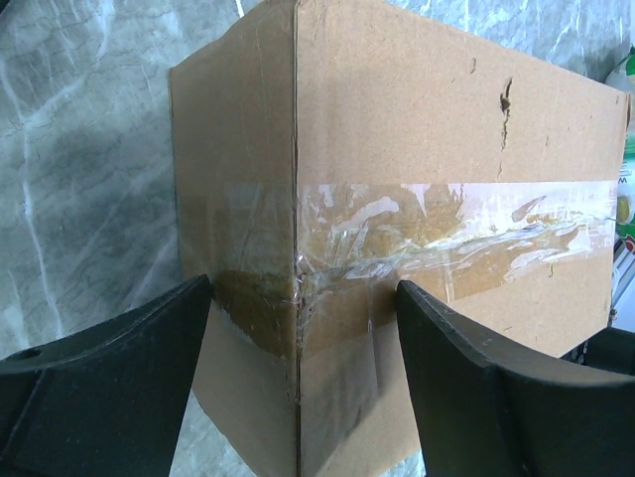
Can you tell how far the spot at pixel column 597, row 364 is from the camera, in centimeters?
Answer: 50.1 centimeters
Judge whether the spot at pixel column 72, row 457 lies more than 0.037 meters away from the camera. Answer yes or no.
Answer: Yes
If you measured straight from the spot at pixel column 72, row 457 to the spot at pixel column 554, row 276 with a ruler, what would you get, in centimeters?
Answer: 23.2 centimeters
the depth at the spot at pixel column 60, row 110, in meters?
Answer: 0.155 meters
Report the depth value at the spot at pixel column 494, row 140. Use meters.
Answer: 0.164 meters
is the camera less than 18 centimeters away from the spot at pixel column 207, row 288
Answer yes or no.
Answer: Yes
